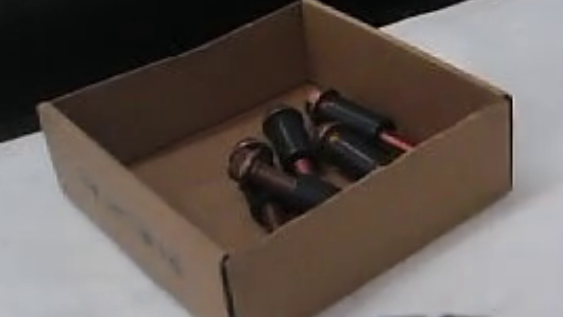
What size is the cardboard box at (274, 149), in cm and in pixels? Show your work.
True size ≈ 15.3 cm
Opposite edges: (122, 246), (423, 55)
Size in pixels = √((423 - 122)² + (246 - 55)²) = 356 px
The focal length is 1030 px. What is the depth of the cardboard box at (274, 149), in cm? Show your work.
Distance = focal length · true size / size in pixels = 1030 · 15.3 / 356 = 44.3 cm
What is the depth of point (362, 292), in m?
0.41
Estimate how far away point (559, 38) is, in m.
0.58
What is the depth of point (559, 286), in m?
0.40
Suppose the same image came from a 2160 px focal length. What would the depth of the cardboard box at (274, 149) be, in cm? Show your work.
Distance = focal length · true size / size in pixels = 2160 · 15.3 / 356 = 92.8 cm
